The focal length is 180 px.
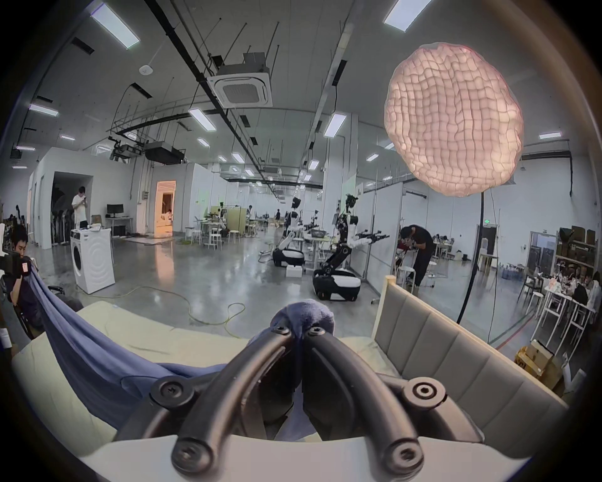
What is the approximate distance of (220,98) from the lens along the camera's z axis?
2297 mm

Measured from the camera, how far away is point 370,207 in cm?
325.3

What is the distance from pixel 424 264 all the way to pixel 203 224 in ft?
21.62

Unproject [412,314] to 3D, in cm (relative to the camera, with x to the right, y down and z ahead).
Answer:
(47.2, 30.9, 62.2)

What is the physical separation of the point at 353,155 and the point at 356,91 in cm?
217.0

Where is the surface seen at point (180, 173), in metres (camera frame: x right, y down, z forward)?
(-4.660, -2.617, 5.503)

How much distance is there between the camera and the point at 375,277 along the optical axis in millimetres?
2837

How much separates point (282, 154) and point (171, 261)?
6134mm

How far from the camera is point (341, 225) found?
242.9cm

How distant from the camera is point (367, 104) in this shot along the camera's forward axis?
397.0 cm

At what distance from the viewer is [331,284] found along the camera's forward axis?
7.735 feet

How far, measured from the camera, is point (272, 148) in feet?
22.71

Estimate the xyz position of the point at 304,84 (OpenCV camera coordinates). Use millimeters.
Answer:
(78, -4148, 3515)

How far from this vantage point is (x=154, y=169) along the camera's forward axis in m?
5.17

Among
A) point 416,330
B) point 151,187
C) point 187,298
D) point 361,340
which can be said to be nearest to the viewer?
point 416,330

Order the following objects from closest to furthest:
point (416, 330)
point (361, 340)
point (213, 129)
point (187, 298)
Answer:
1. point (416, 330)
2. point (361, 340)
3. point (187, 298)
4. point (213, 129)

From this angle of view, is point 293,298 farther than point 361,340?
Yes

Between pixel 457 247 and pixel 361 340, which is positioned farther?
pixel 457 247

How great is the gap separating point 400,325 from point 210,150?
26.142 feet

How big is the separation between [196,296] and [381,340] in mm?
2250

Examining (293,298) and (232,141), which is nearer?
(293,298)

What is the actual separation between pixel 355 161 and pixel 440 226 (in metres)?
4.94

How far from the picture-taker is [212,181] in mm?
6469
